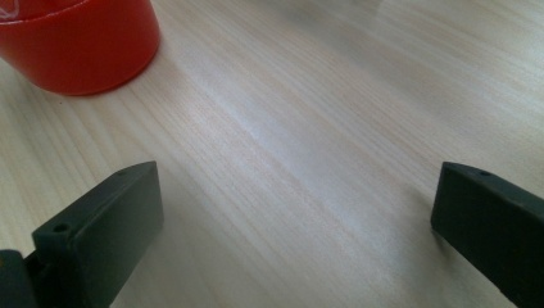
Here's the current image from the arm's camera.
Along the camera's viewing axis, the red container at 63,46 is 10cm out.
